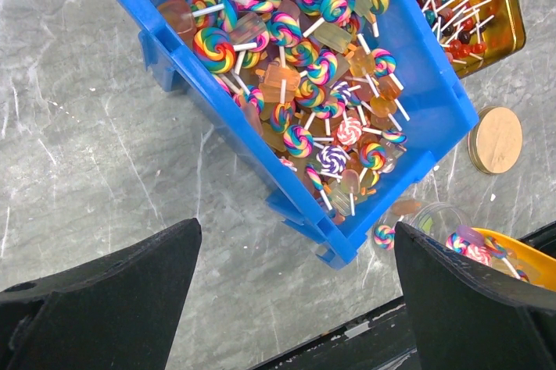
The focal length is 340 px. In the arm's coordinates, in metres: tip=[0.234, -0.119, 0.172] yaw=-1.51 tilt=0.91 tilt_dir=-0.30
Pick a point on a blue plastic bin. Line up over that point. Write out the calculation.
Blue plastic bin: pixel (433, 99)
Going straight down, the gripper lands at: (226, 199)
Error right in the picture ≈ 0.141 m
Error up in the picture ≈ 0.083 m
Picture right, in the arm's axes = (cos(yaw), sin(yaw)) = (cos(-1.51), sin(-1.51)) = (0.061, -0.998)
Picture up, in the arm's axes = (-sin(yaw), cos(yaw)) = (0.998, 0.061)
Move = error right × picture right + error up × picture up = 0.141 × (0.061, -0.998) + 0.083 × (0.998, 0.061) = (0.091, -0.136) m
Goal = tip + move = (0.234, -0.119) + (0.091, -0.136) = (0.325, -0.255) m
Length of the move = √(0.091² + (-0.136)²) = 0.164 m
Lined up before the move (within 0.02 m)? 0.164 ≥ 0.02, so no
